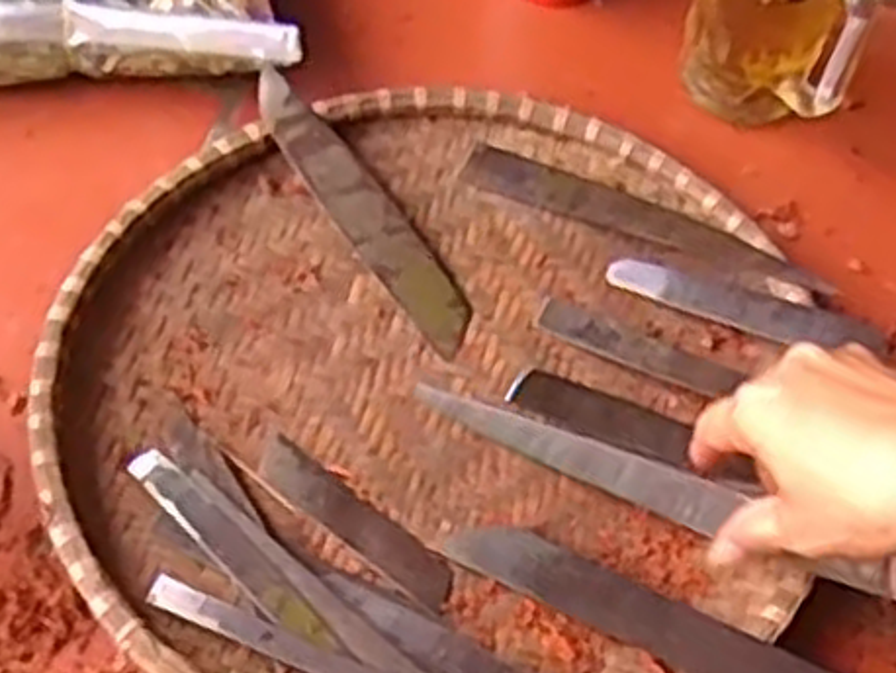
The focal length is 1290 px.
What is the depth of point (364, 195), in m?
0.611
